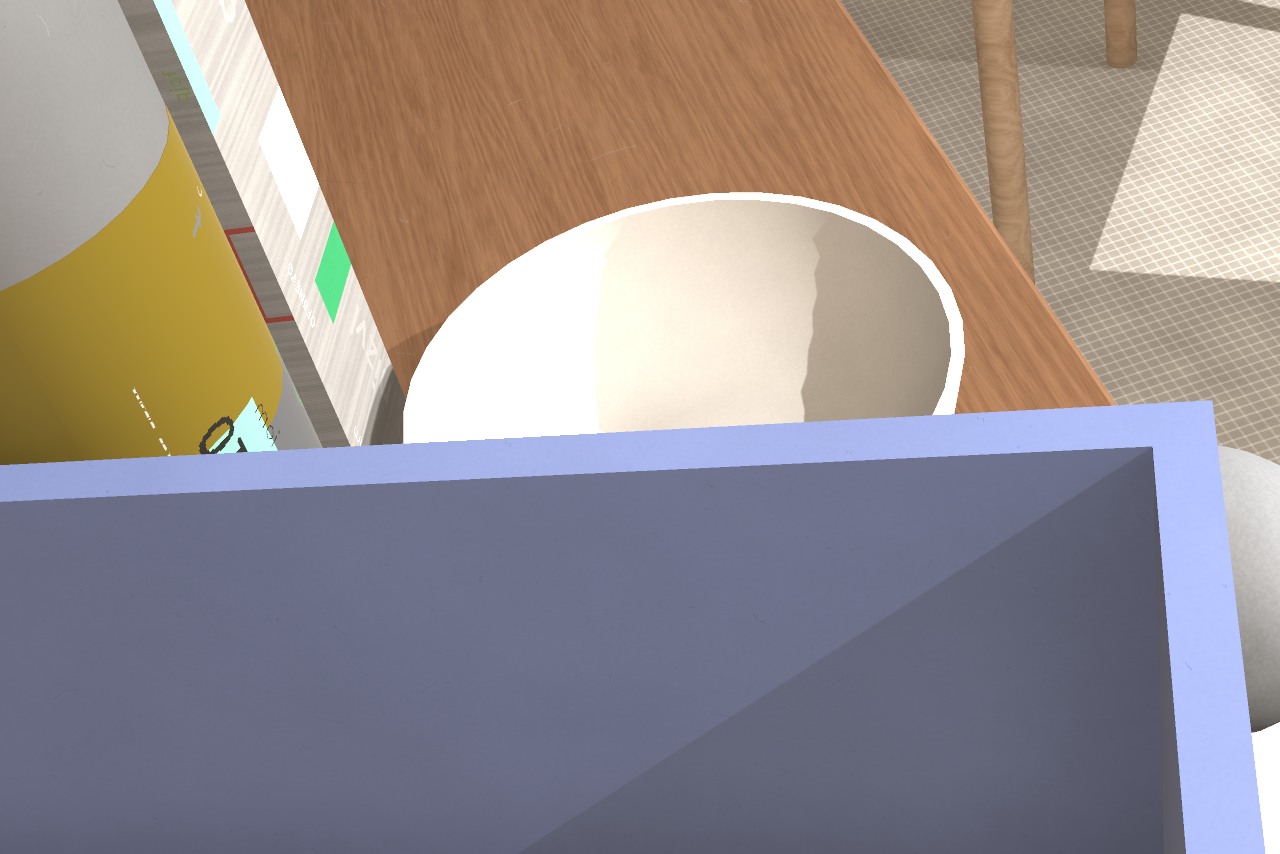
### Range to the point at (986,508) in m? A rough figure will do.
0.28

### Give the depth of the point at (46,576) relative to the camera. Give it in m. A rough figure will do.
0.32

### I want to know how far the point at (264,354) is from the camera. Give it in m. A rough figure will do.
0.36

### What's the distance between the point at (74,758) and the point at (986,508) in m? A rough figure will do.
0.19

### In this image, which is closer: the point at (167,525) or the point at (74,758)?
point at (167,525)

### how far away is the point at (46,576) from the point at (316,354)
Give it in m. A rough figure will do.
0.10

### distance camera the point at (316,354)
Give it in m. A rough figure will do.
0.41

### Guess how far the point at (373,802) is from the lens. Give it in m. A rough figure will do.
0.36

